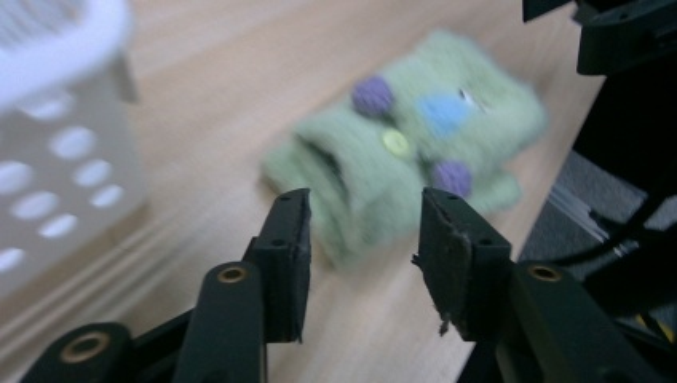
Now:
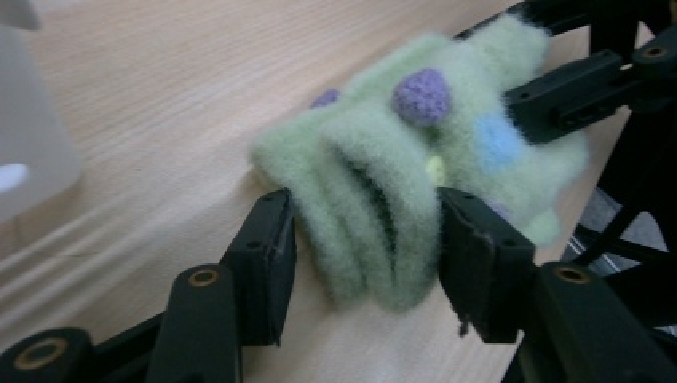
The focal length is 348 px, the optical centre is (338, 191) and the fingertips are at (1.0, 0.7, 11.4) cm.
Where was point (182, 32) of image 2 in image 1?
[206, 90]
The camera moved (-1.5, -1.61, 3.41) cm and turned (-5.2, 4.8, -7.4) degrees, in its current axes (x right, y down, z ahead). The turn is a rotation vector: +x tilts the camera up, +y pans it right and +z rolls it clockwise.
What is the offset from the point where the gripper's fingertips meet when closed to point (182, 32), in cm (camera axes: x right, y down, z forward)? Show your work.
In image 1: (206, 90)
Lens distortion: small
With the camera's turn undone = (206, 90) rotated by (5.2, -4.8, 7.4) degrees = (184, 31)
Parallax in x = 184 - 182 = 2 px, too small to triangulate
Depth by eye ≈ 12.3 cm
Right of the camera = (x - centre x) · depth / focal length = (182 - 338) · 12.3 / 348 = -5.5 cm
Down from the camera = (y - centre y) · depth / focal length = (32 - 191) · 12.3 / 348 = -5.6 cm
From the fingertips = (right, down, depth) - fingertips = (-5.5, -5.6, 12.3) - (1.0, 0.7, 11.4) = (-6.5, -6.3, 0.9) cm
Between the fingers? no
